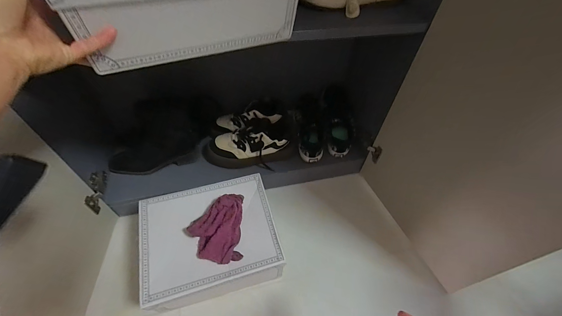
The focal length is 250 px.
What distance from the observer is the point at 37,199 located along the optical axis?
17.54 inches

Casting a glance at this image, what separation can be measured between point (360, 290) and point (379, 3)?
684 mm

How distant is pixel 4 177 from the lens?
0.705 feet

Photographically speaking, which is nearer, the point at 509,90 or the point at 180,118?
the point at 509,90

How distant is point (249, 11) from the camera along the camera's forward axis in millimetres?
346

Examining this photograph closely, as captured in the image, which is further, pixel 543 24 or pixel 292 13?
pixel 543 24

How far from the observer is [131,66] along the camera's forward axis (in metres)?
0.338

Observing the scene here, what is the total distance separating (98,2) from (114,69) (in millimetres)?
86

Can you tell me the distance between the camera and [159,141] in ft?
2.477

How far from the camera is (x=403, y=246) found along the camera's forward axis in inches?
28.24

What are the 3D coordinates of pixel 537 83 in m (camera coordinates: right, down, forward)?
(0.491, -0.143, 0.478)

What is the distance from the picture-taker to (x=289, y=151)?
0.760 meters

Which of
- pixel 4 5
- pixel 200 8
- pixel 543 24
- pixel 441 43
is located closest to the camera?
pixel 4 5

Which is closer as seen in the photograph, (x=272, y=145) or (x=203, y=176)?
(x=272, y=145)

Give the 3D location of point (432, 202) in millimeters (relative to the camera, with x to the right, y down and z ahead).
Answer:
(382, 112, 629)

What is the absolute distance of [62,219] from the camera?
0.505 metres

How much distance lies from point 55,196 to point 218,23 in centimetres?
46.8

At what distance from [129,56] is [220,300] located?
1.796ft

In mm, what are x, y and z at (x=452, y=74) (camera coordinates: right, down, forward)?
(447, -218, 649)

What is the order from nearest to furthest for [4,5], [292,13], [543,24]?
[4,5]
[292,13]
[543,24]

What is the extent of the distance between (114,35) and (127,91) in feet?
1.403

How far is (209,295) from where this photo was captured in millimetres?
594

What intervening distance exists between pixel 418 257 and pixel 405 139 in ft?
1.086
